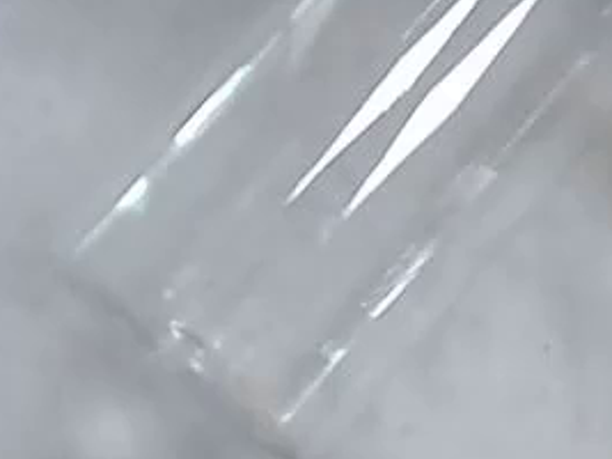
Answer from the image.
What depth does the camera see the surface at (46,239) at? (in cm) Answer in a sentence. Answer: I'd say 15.8 cm.
Could you estimate how far the surface at (106,53) is from the camera? (in cm) Tell me briefly. Answer: Roughly 16.4 cm.
What is the distance between the surface at (46,239) and the surface at (441,184), measured point to point? (in cm) Answer in a sentence. Answer: It's about 5.9 cm.
What distance separates the surface at (475,375) from the camera? (in cm) Tell me briefly. Answer: 13.9 cm or so.
Is the surface at (175,219) at less than 40 cm from the camera? Answer: yes
